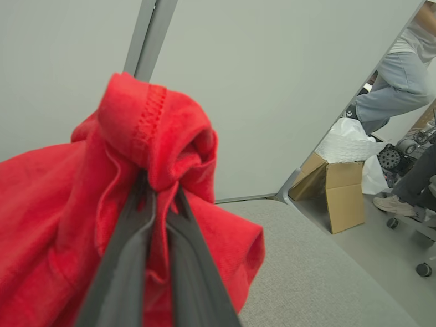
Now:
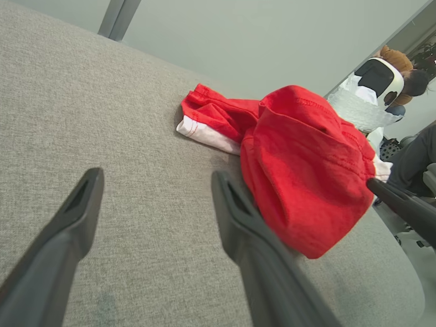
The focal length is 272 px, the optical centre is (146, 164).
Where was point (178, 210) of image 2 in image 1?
out of view
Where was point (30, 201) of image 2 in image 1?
out of view
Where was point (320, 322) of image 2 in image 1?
on the gripper
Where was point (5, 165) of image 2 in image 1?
out of view
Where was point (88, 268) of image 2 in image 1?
out of view
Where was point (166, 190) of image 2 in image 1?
out of view
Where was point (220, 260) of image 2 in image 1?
out of view
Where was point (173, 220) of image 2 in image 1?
out of view
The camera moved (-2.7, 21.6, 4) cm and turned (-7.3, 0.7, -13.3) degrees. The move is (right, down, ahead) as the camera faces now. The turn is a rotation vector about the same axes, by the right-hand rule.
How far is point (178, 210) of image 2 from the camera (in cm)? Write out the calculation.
Same point in image 1: out of view, so can't triangulate
Depth by eye ≈ 21.4 cm
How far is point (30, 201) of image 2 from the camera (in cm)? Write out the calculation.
Same point in image 1: out of view, so can't triangulate
Depth by eye ≈ 15.8 cm
